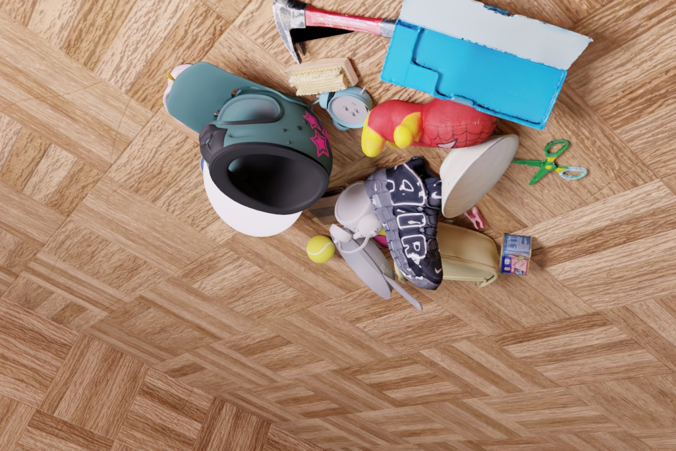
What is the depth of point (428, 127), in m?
0.901
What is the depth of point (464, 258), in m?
1.215
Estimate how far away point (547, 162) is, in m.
1.028
